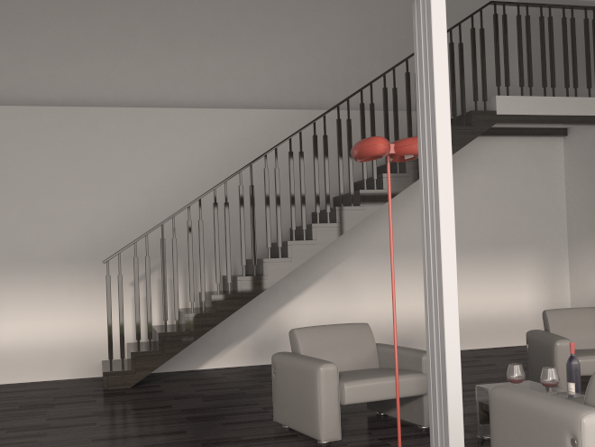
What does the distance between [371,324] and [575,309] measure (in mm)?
3331

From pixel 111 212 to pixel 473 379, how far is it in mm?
4331

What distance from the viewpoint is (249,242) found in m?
9.36

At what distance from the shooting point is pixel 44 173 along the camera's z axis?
8833 millimetres

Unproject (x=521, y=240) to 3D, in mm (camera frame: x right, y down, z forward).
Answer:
(2887, 221, 10231)

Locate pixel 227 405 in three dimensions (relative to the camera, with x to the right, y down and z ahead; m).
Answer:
(-0.59, 1.55, 6.77)

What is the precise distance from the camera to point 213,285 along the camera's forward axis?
9226mm

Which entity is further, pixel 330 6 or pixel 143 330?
pixel 330 6

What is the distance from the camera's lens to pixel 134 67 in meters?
10.1

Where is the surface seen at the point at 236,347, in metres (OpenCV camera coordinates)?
(-0.70, 1.43, 9.25)

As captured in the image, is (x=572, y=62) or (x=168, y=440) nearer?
(x=168, y=440)

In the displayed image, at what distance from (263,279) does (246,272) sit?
937mm

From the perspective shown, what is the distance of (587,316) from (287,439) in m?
2.88

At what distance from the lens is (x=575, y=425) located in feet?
10.9

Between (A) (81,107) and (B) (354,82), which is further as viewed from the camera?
(B) (354,82)

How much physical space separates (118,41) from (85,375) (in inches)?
163

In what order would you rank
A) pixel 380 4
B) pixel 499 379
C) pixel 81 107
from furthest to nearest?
pixel 380 4, pixel 81 107, pixel 499 379

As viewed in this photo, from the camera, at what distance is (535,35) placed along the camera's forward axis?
11.1 metres

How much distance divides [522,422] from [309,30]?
310 inches

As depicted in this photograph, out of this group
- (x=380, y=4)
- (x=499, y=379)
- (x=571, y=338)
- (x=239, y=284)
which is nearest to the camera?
(x=571, y=338)

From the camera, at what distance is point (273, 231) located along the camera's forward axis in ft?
30.9

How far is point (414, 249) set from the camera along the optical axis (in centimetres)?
987

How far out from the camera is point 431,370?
2.76 metres
